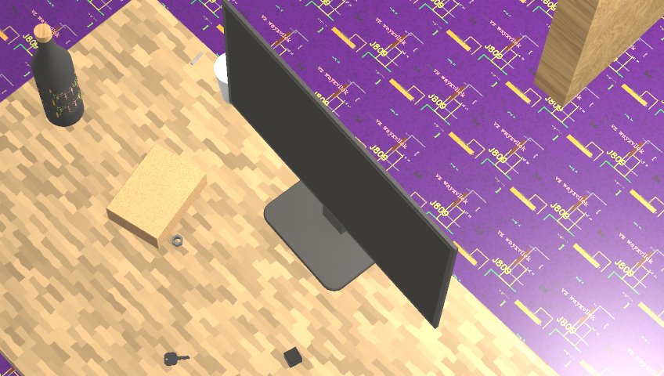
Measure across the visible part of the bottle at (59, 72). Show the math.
Physical size: about 7.3 cm
Endpoints: (35, 80), (73, 69)
Size in the image = sqrt((73 - 35)^2 + (80 - 69)^2) = 40 px
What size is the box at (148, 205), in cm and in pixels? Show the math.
Physical size: about 16.7 cm
Endpoints: (130, 231), (182, 160)
Size in the image = sqrt((182 - 130)^2 + (231 - 160)^2) = 88 px
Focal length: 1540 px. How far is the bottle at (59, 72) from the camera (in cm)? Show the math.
Depth = focal length * physical size / size in the image = 1540 * 7.3 / 40 = 281.1 cm
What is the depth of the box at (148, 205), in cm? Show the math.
Depth = focal length * physical size / size in the image = 1540 * 16.7 / 88 = 292.2 cm
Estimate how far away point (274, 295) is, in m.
2.87
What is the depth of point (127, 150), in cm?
298.3
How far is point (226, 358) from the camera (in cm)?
281.2
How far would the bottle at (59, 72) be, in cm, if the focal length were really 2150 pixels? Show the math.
Depth = focal length * physical size / size in the image = 2150 * 7.3 / 40 = 392.4 cm
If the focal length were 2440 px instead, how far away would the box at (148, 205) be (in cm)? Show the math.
Depth = focal length * physical size / size in the image = 2440 * 16.7 / 88 = 463.0 cm
